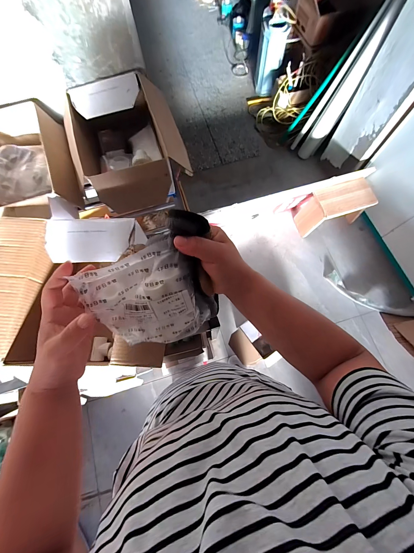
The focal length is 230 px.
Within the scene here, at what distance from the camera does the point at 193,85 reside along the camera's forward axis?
6.702 ft

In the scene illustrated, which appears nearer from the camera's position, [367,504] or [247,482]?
[367,504]

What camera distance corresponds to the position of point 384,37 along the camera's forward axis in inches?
40.15

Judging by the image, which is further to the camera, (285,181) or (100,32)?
(285,181)

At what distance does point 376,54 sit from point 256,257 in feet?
3.595

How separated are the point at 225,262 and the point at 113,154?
23.63 inches

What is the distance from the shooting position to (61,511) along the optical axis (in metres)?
0.258

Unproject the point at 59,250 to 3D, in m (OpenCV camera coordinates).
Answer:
(-0.311, -0.056, 0.491)

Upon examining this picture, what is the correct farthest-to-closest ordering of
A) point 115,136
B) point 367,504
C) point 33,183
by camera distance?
point 115,136 → point 33,183 → point 367,504

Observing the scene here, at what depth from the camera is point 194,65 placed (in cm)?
213.2

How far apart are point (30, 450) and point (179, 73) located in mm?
2726

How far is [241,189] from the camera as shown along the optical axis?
164.3 cm

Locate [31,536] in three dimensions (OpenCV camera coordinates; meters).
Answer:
(-0.180, 0.267, 0.239)

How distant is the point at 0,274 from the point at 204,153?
166.4 centimetres

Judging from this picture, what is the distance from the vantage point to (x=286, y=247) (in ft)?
4.887

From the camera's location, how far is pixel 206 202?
1637 mm

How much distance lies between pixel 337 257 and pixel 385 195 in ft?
1.393

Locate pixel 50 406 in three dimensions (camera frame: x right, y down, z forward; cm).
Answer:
(-17.9, 14.8, 26.6)

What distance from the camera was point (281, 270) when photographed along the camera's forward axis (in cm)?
145.7

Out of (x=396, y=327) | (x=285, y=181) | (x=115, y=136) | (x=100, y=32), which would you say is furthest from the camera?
(x=285, y=181)

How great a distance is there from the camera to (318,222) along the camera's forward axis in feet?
4.423

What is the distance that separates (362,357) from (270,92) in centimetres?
225.4
